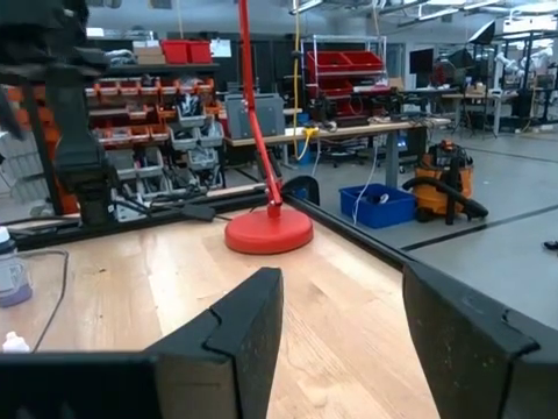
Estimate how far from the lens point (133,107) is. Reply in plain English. In this image, the depth of point (133,107) is roughly 2.128 meters.
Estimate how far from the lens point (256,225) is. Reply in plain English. In this image, the depth of point (256,225) is roughly 0.607 meters.
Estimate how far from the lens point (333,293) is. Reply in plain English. In this image, the depth of point (333,293) is roughly 0.436 meters.
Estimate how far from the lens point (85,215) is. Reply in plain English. In this image, the depth of point (85,215) is roughly 0.681 meters.
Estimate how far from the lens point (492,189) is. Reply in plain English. In this image, the depth of point (492,189) is roughly 3.278 meters.
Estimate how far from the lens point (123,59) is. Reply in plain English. In this image, the depth of point (123,59) is roughly 2.078 meters.
